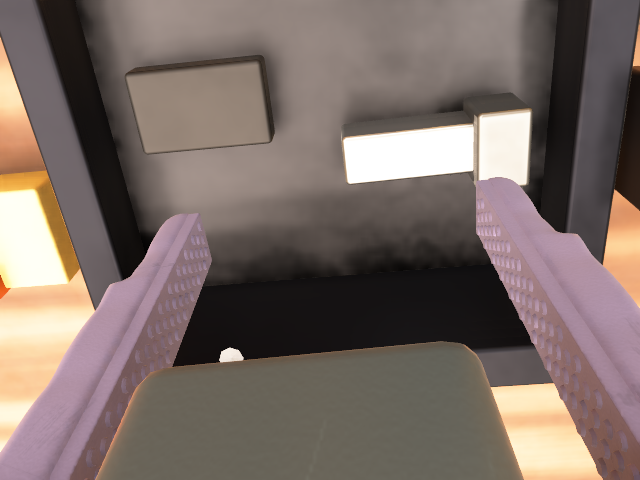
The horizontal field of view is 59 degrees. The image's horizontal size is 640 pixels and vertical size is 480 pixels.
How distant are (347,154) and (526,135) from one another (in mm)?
69

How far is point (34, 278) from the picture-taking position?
0.30 metres

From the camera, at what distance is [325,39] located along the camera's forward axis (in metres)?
0.23

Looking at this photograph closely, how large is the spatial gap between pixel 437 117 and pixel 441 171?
0.02 m

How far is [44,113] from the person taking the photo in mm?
212

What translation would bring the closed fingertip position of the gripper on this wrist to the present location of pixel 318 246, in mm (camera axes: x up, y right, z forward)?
(-9, -6, 102)

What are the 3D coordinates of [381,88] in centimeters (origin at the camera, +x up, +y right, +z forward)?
(6.3, 2.6, 23.5)

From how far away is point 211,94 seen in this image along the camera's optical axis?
223 millimetres

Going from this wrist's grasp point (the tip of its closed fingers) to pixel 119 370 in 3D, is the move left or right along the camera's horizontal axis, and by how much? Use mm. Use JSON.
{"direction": "left", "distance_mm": 43}

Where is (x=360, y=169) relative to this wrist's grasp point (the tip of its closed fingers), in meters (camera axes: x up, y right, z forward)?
(0.023, 0.011, 0.061)

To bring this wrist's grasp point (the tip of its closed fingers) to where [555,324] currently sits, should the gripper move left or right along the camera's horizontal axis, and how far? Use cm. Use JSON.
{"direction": "right", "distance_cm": 3.8}

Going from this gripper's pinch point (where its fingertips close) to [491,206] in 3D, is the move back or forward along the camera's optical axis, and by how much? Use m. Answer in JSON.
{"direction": "back", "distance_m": 0.023}

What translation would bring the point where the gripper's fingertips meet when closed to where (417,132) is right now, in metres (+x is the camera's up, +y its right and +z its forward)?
(0.037, 0.033, 0.054)

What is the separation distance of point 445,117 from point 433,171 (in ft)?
0.08

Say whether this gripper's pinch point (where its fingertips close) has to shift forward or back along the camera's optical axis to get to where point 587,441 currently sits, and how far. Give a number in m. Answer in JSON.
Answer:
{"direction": "back", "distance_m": 0.073}

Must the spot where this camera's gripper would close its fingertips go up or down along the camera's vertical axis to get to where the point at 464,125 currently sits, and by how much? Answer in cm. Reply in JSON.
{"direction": "up", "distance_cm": 3.9}

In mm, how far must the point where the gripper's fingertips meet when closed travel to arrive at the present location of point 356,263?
108

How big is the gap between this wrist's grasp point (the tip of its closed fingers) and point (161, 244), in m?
0.05

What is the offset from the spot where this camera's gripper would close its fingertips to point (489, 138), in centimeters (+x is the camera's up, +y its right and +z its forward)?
(3.3, 5.9, 4.7)

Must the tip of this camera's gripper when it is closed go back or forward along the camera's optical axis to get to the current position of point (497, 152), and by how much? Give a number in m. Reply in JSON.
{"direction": "forward", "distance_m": 0.049}
